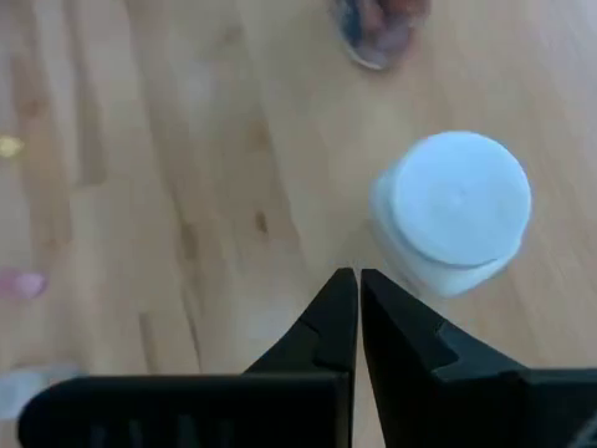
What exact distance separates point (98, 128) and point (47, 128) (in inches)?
2.15

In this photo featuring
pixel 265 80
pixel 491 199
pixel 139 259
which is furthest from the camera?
pixel 139 259

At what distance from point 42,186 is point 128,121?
0.10 metres

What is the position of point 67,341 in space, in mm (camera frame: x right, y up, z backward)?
(-201, -103, -368)

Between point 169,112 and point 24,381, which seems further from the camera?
point 169,112

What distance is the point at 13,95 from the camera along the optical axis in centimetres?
42.9

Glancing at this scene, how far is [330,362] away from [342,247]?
13.7cm

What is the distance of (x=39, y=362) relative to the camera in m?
0.37

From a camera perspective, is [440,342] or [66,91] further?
[66,91]

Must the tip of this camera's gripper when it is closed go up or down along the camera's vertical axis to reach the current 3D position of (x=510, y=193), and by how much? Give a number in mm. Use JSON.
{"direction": "up", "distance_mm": 28}

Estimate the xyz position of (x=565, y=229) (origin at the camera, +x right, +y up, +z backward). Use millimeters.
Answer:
(124, -3, -179)

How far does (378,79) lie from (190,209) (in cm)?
22.2

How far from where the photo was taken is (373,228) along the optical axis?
19.5 cm

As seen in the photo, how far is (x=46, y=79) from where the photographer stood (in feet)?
1.40

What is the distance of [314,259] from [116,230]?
0.25m

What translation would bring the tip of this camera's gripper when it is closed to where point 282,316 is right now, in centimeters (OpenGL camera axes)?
(-3.1, -5.9, -23.1)

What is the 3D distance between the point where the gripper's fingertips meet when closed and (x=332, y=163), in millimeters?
108

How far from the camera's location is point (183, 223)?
37.0 centimetres

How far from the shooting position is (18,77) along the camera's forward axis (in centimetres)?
43.2

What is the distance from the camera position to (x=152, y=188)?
382 mm

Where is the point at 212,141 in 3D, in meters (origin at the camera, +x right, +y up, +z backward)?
(-0.079, 0.076, -0.381)

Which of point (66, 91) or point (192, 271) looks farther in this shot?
point (66, 91)

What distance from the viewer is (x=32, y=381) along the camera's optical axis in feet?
1.03

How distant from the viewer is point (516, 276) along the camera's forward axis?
179 millimetres

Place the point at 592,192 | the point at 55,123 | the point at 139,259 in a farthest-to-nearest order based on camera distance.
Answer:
the point at 55,123 → the point at 139,259 → the point at 592,192

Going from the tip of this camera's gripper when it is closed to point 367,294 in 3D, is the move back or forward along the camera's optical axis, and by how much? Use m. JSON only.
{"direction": "back", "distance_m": 0.018}

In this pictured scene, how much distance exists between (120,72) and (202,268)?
0.22 meters
